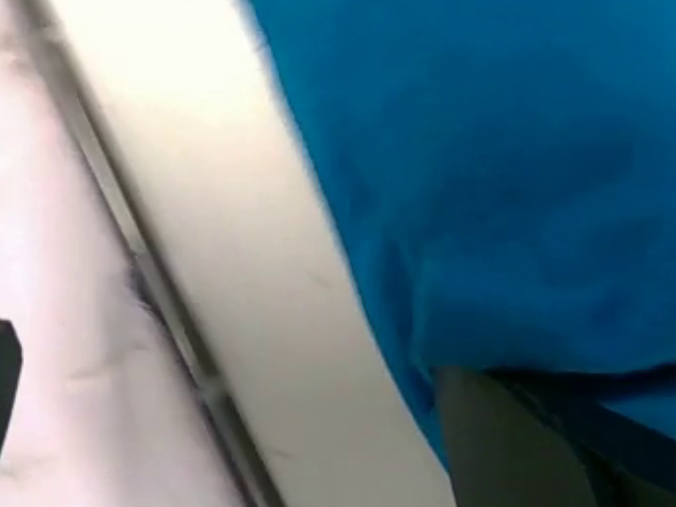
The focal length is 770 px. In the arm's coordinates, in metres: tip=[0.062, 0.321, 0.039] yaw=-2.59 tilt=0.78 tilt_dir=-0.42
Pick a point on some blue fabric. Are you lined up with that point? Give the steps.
Blue fabric: pixel (566, 8)
Spot straight below the gripper: (284, 300)
Offset right in the image ≈ 0.055 m
Offset up in the image ≈ 0.060 m
Image right, in the arm's axes = (cos(yaw), sin(yaw)) = (cos(-2.59), sin(-2.59)) = (-0.852, -0.524)
Image up, in the arm's axes = (-sin(yaw), cos(yaw)) = (0.524, -0.852)
Move = offset right · image right + offset up · image up = 0.055 · (-0.852, -0.524) + 0.060 · (0.524, -0.852) = (-0.015, -0.080) m
Goal = tip + move = (0.062, 0.321) + (-0.015, -0.080) = (0.047, 0.241) m
Length of the move = √((-0.015)² + (-0.080)²) = 0.081 m
Lined up (within 0.02 m)? 0.081 ≥ 0.02, so no
